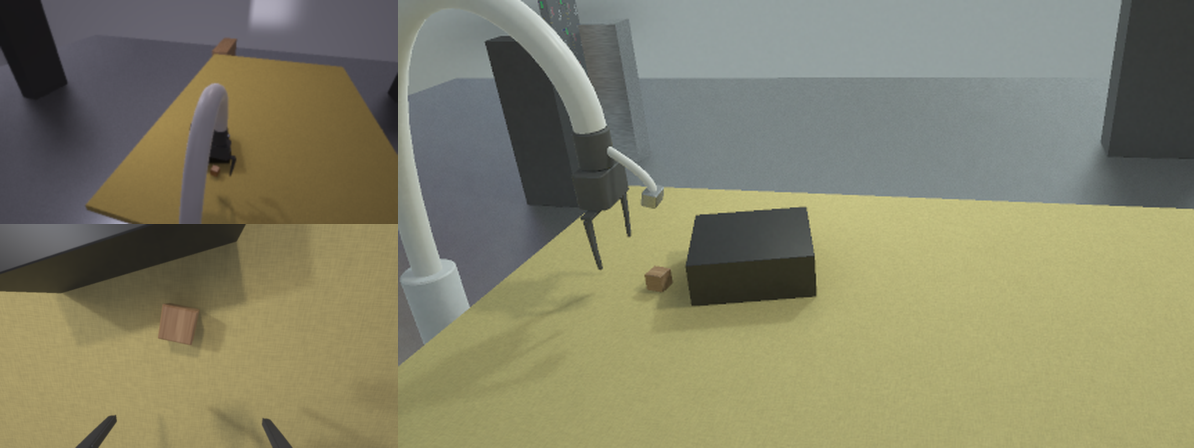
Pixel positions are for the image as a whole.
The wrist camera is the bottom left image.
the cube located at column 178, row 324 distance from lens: 5.4in
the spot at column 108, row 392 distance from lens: 7.6in
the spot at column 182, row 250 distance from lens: 5.2in
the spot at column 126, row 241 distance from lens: 3.6in
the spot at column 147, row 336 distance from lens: 6.8in
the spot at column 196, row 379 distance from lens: 7.2in
